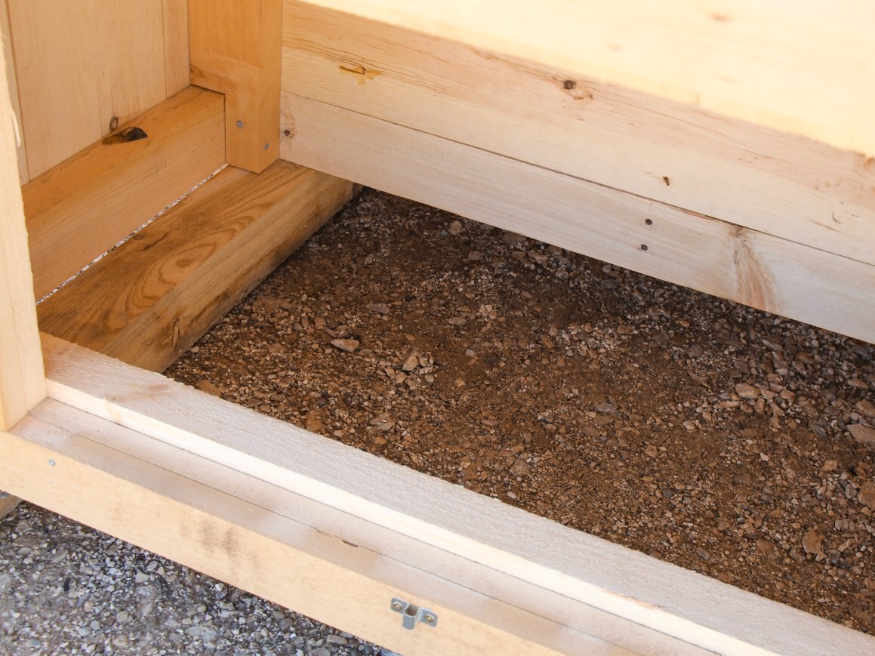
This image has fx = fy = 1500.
Checking: how far is the vertical wooden post near [238, 64] from the light colored lumber near [193, 263]? (in feet) Number only.
Answer: 0.8
